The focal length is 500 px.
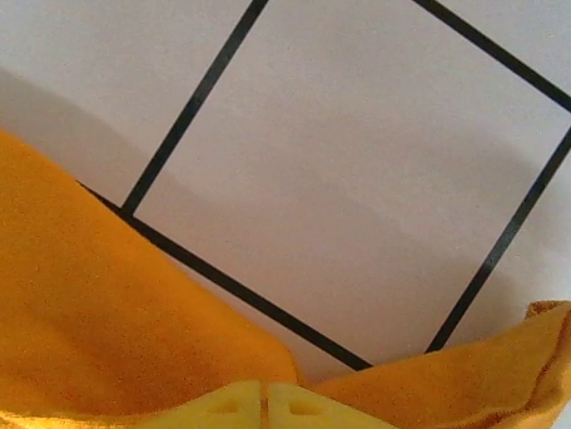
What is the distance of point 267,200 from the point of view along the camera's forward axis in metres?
0.144

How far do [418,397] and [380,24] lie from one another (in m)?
0.107

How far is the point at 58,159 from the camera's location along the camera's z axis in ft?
0.448

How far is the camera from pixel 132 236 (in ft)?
0.444

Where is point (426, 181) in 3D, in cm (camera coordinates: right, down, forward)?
(4.1, -1.0, 15.0)

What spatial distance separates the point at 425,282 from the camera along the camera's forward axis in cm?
15.1

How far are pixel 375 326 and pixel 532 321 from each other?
0.043m

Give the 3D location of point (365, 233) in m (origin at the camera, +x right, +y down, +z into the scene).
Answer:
(0.023, 0.006, 0.148)

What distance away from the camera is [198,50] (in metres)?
0.140

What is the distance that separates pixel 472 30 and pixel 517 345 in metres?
0.091

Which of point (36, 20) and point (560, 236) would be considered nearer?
point (36, 20)

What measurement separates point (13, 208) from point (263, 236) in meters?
0.068

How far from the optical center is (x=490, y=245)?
6.02 inches

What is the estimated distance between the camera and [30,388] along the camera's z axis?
124mm

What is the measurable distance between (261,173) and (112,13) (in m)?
0.061

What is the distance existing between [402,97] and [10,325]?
125 millimetres

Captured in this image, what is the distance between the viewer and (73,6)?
13.6 centimetres

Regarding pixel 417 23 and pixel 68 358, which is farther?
pixel 417 23

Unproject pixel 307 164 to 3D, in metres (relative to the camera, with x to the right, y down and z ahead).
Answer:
(0.006, -0.014, 0.145)

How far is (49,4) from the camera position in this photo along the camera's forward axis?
0.135 metres

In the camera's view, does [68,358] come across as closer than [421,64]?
Yes
